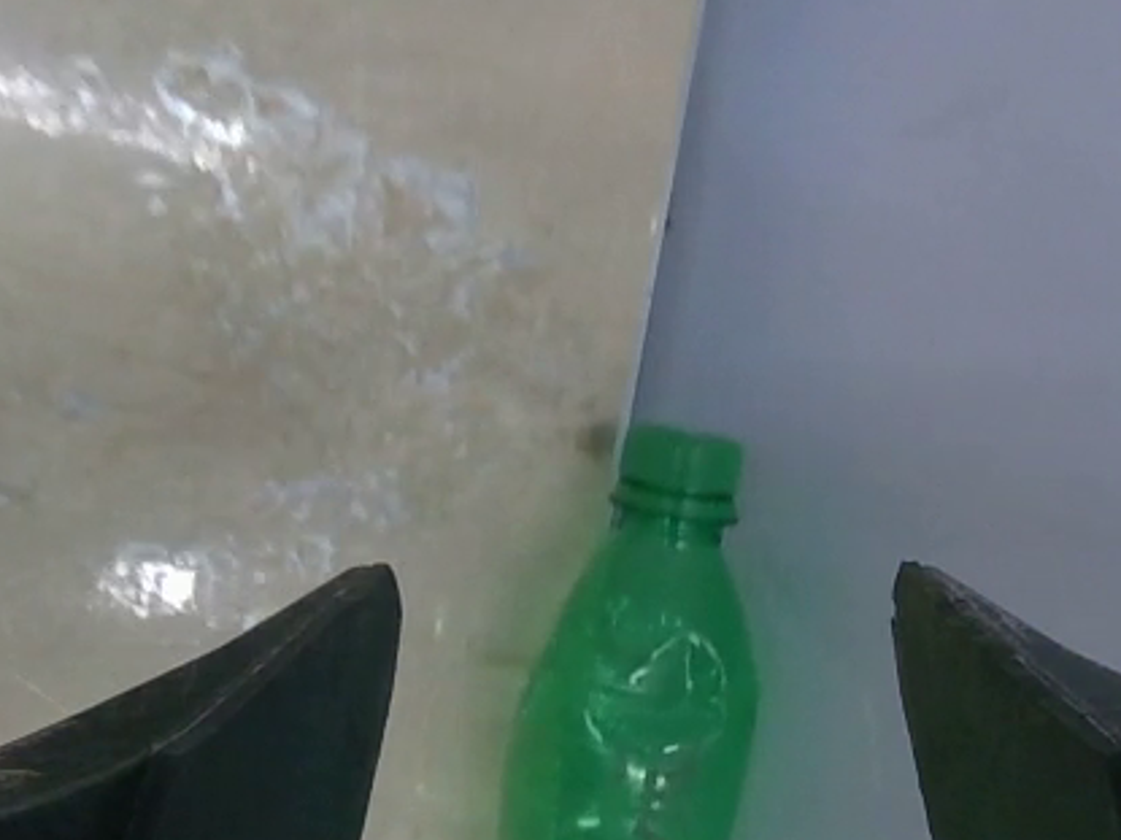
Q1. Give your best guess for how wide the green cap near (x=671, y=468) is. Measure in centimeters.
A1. ~2.0 centimeters

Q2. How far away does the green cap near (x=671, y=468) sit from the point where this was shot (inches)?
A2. ~10.1 inches

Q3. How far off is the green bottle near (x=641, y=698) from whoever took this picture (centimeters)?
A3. ~25.0 centimeters

